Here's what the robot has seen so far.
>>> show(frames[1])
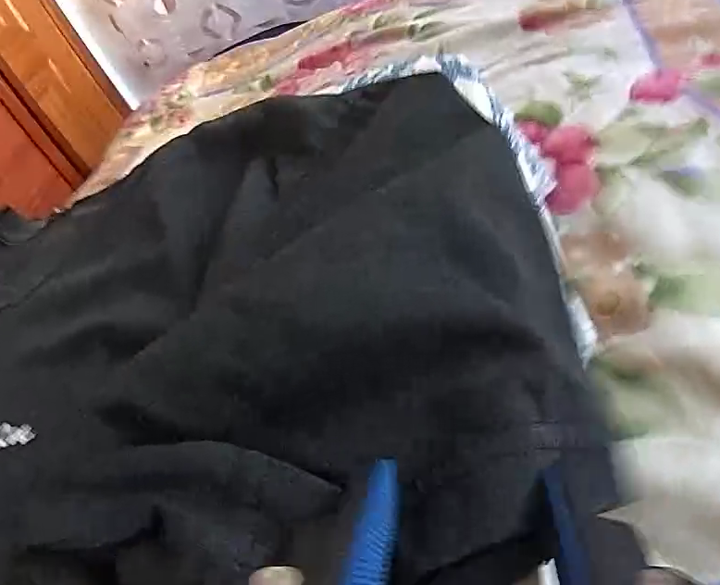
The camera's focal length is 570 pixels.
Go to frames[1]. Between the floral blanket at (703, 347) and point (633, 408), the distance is 8 cm.
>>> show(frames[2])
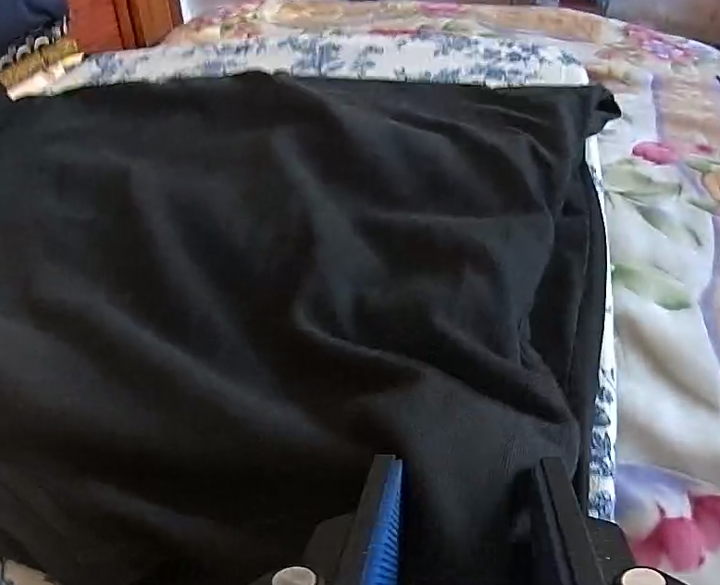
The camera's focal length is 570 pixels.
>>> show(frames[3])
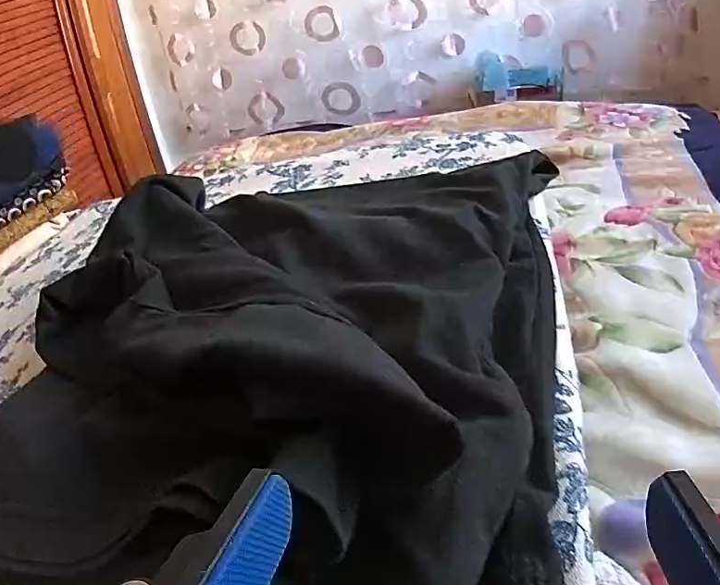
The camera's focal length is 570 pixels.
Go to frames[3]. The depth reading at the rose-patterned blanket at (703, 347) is 55 cm.
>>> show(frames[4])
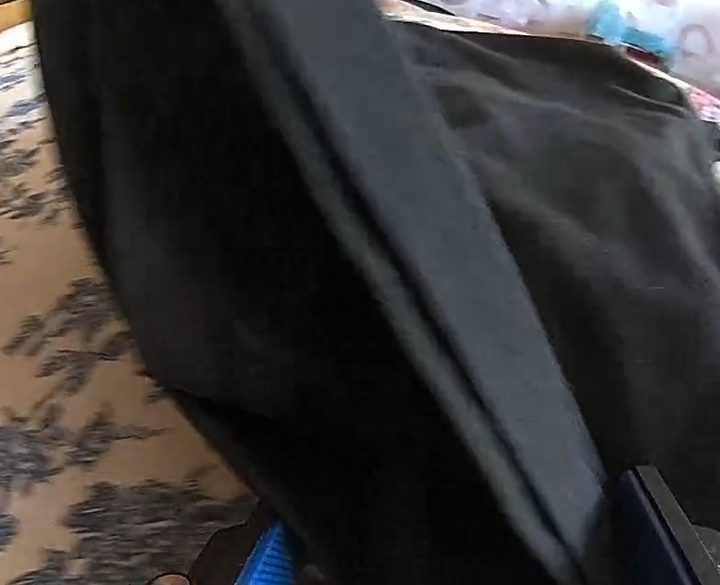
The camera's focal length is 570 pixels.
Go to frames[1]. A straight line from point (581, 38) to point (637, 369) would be 56 cm long.
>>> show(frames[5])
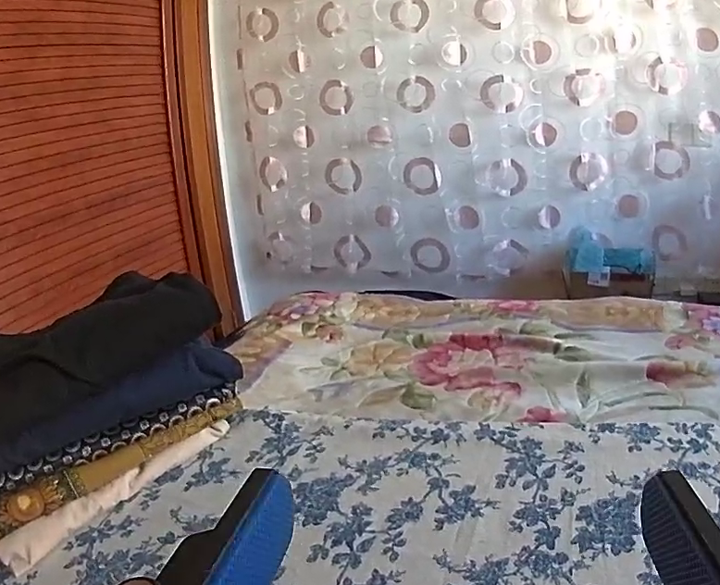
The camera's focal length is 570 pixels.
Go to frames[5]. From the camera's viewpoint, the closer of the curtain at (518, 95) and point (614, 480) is point (614, 480).
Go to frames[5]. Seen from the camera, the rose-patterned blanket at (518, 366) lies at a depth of 115 cm.
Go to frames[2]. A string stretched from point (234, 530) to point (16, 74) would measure 49 cm.
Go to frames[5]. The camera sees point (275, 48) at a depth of 219 cm.
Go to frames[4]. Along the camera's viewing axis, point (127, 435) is 15 cm out.
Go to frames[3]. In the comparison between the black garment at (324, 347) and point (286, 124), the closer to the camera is the black garment at (324, 347).
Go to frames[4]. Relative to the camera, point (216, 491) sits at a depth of 13 cm.
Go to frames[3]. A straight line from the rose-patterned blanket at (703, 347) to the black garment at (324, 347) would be 54 cm long.
